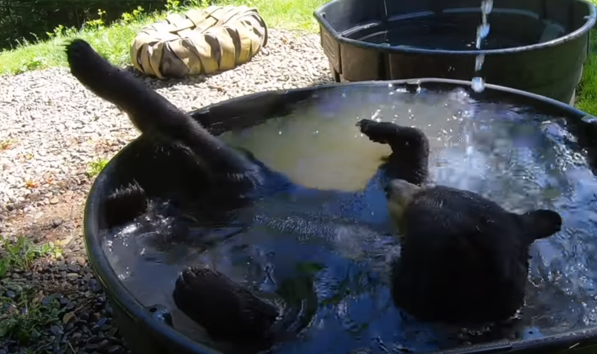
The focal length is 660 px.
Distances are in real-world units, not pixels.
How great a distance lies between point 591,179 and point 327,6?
2.38 m

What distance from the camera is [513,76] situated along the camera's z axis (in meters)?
3.44

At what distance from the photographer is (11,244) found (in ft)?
11.0

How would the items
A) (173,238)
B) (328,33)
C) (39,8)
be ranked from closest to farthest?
(173,238) < (328,33) < (39,8)

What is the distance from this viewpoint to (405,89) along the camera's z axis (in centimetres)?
316

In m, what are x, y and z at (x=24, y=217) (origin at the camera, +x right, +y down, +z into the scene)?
(-1.51, 0.23, 3.65)

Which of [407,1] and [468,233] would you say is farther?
[407,1]

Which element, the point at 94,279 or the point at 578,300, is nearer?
the point at 578,300

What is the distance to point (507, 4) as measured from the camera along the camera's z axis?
4.68 meters

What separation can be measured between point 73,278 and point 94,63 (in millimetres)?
1169

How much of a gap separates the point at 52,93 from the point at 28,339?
318cm

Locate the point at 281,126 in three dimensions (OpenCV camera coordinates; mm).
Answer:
(-81, -234, 3070)

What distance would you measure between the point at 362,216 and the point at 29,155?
273 centimetres

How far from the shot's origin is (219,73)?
5.50m

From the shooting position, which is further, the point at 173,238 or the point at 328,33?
the point at 328,33

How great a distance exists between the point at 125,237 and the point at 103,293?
0.71m

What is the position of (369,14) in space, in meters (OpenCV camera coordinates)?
(0.51, -1.16, 4.71)

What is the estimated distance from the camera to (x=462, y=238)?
1.93 metres

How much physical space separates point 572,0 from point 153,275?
3274 mm

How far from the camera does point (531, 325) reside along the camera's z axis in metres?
1.98

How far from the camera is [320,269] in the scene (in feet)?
7.86

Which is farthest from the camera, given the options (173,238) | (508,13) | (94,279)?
(508,13)

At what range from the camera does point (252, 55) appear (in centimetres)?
575
